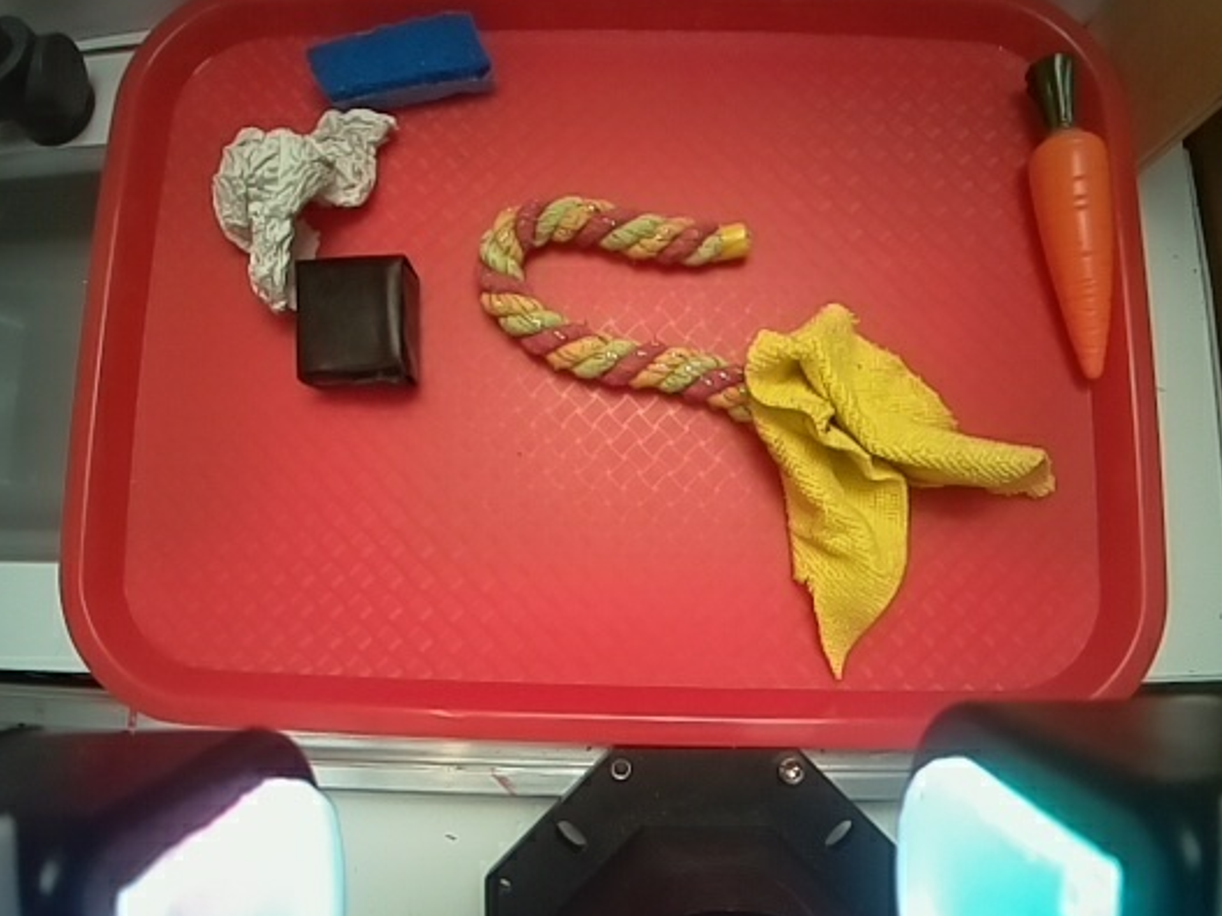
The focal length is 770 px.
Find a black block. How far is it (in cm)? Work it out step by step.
Location: (355, 318)
Endpoints: (357, 258), (357, 386)
Apparent size = 386 - 258 = 128 px
Physical size: about 5.0 cm
Distance = focal length * physical size / apparent size = 770 * 5.0 / 128 = 30.1 cm
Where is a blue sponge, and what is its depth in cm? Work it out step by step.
Location: (399, 61)
Endpoints: (315, 80), (486, 48)
Apparent size = sqrt((486 - 315)^2 + (80 - 48)^2) = 174 px
Physical size: about 7.6 cm
Distance = focal length * physical size / apparent size = 770 * 7.6 / 174 = 33.6 cm
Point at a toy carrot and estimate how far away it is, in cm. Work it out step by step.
Location: (1077, 221)
Endpoints: (1035, 219), (1111, 214)
Apparent size = sqrt((1111 - 1035)^2 + (219 - 214)^2) = 76 px
Physical size: about 2.9 cm
Distance = focal length * physical size / apparent size = 770 * 2.9 / 76 = 29.4 cm
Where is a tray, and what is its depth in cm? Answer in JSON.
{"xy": [585, 562], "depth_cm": 31.4}
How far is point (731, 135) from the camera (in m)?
0.328
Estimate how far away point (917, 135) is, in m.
0.326
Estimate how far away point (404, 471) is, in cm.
31.8
